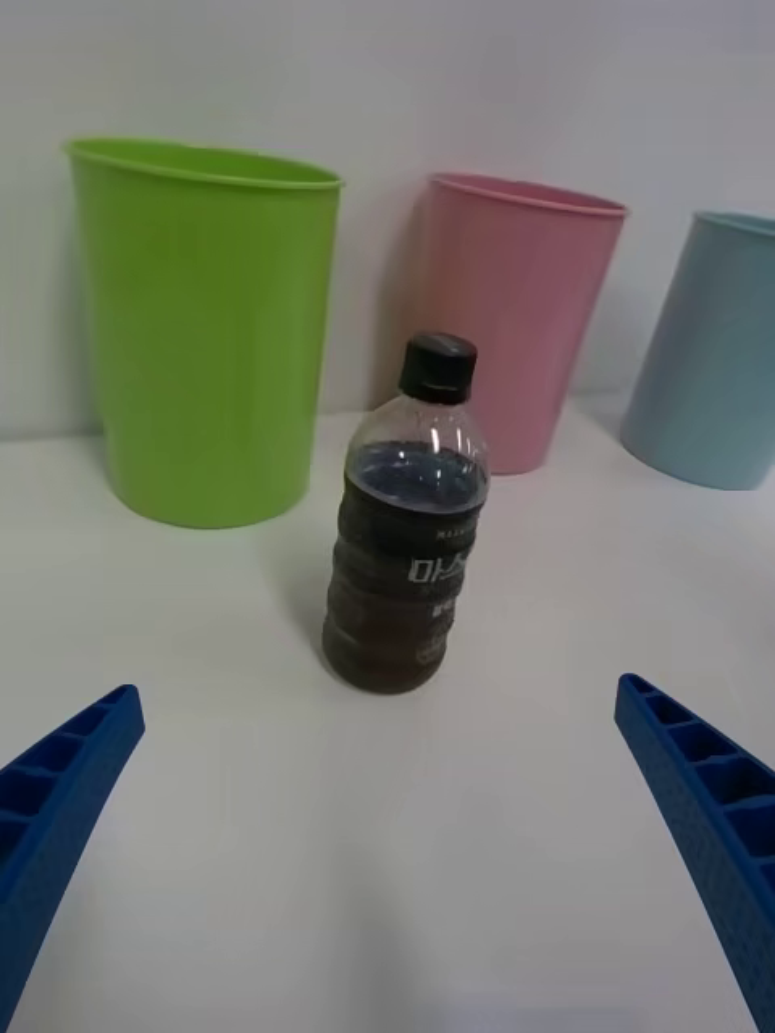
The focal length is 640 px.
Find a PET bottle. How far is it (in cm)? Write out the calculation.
Pixel: (406, 544)
Edge pixels: (342, 504), (476, 523)
Apparent span = √((476 − 342)² + (523 − 504)²) = 135 px
Actual span ≈ 6.3 cm
Distance from the camera = focal length × actual span / apparent span = 640 × 6.3 / 135 = 29.9 cm
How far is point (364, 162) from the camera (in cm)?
51.6
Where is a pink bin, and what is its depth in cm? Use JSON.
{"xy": [506, 317], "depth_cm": 48.7}
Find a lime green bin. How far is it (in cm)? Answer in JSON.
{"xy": [204, 328], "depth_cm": 36.6}
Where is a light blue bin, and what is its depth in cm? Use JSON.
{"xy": [712, 351], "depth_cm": 55.6}
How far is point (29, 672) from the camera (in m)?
0.323
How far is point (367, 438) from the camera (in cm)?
28.1
